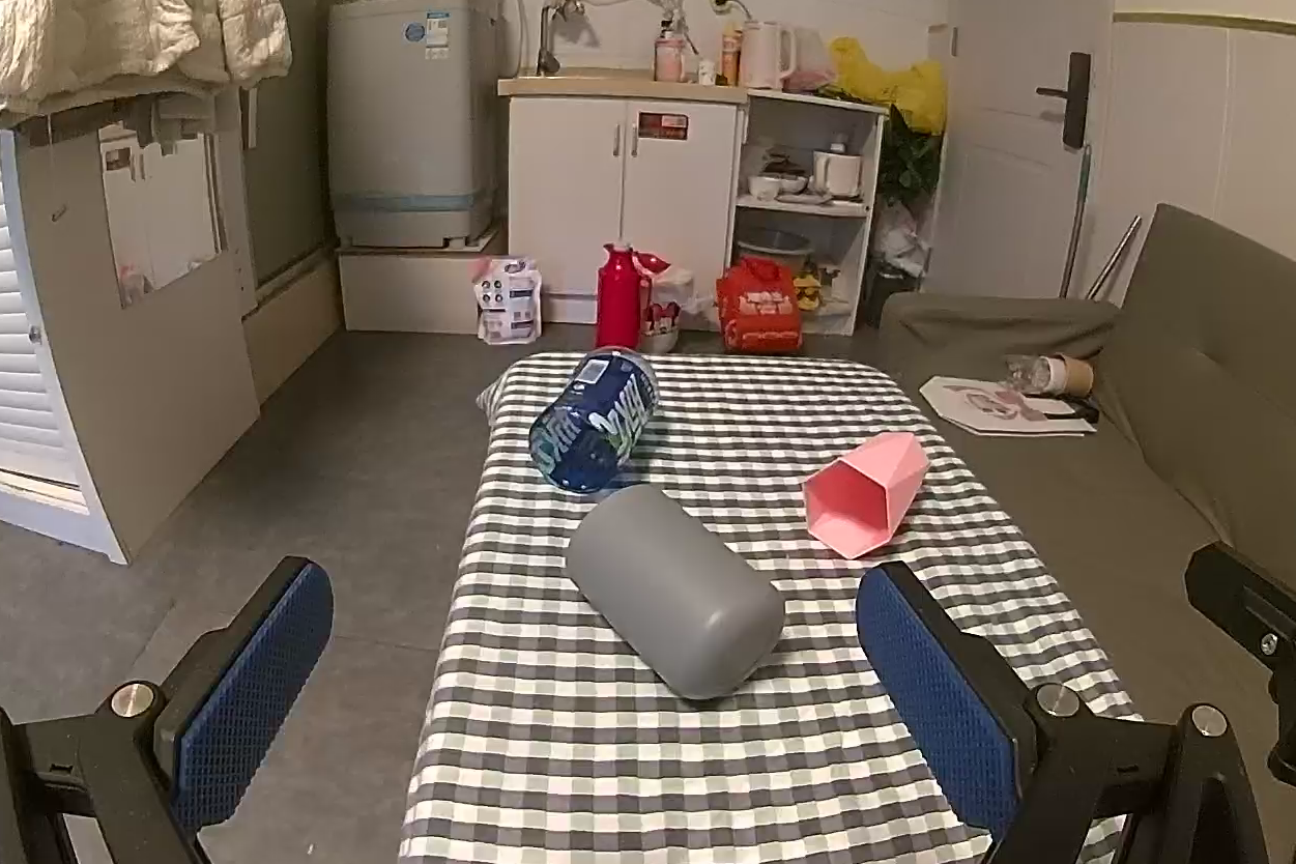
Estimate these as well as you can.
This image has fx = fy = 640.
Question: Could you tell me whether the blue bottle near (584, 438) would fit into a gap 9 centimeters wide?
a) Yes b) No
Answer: a)

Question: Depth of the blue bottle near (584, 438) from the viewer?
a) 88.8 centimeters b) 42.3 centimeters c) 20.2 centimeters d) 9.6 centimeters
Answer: b)

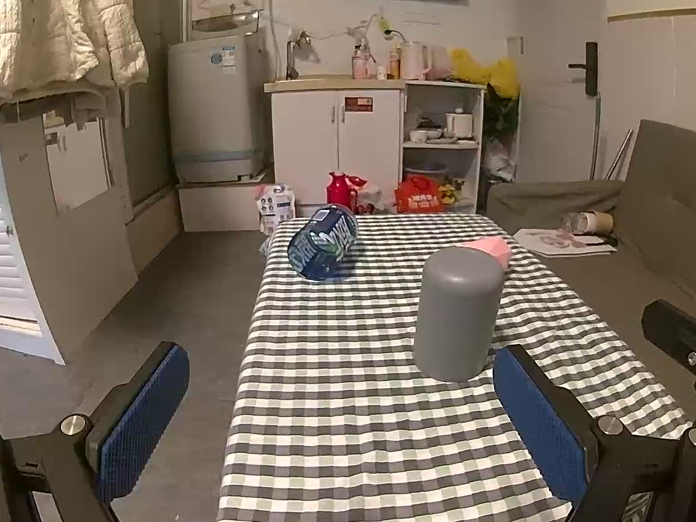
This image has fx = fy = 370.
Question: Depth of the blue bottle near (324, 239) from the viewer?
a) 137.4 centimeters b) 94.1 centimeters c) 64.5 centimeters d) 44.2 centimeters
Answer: d)

